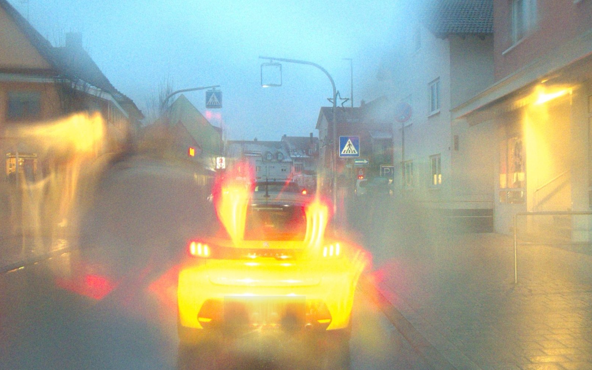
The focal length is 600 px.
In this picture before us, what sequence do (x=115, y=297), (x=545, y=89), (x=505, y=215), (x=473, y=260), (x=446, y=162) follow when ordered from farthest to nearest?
1. (x=446, y=162)
2. (x=505, y=215)
3. (x=545, y=89)
4. (x=473, y=260)
5. (x=115, y=297)

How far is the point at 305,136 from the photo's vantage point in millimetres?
22277

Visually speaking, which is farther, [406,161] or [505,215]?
[406,161]

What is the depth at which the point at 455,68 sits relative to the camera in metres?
21.5

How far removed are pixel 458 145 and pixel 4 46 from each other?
26.0 m

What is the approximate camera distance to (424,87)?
2464cm

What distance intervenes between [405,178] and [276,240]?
2373cm

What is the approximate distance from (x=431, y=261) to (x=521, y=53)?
682cm

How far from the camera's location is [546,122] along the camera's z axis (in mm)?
14058

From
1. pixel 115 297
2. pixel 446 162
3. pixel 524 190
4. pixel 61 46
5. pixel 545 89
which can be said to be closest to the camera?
pixel 115 297

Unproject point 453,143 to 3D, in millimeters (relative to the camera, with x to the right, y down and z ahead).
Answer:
(5621, -1415, 21438)

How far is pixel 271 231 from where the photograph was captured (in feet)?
17.7

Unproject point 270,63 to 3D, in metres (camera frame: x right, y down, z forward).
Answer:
(-0.94, -4.30, 22.29)

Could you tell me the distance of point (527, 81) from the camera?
11896 mm

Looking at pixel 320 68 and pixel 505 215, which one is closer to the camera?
pixel 505 215

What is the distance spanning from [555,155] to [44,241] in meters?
13.2

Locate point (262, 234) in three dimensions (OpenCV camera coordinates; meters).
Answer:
(-0.30, 0.43, 5.43)

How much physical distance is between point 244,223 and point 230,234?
8.7 inches

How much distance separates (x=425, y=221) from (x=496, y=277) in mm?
12332

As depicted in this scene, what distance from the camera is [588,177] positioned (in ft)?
38.2

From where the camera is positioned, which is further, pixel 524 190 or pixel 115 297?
pixel 524 190

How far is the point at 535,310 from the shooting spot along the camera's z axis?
6963 millimetres

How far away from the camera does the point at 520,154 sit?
51.2 feet
